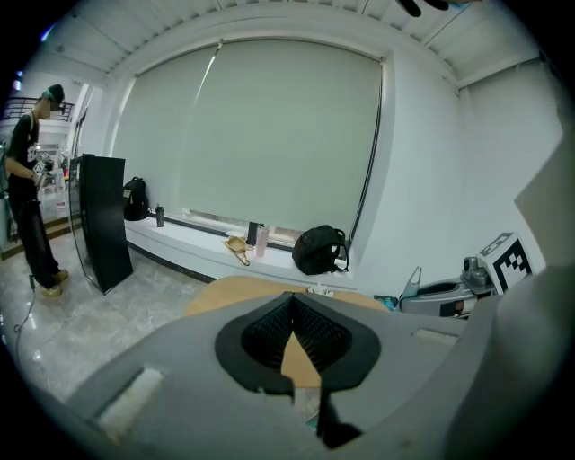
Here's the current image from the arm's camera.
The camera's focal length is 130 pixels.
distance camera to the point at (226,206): 113.5 centimetres.
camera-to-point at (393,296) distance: 103.5 centimetres.
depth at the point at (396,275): 98.3 centimetres.
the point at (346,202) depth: 109.6 centimetres.
